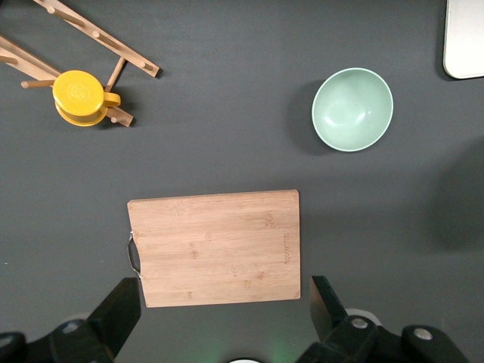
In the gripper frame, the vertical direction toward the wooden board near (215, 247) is down.
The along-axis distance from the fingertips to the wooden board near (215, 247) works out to 41.5 cm.
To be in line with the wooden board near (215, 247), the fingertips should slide 4.7 cm left.
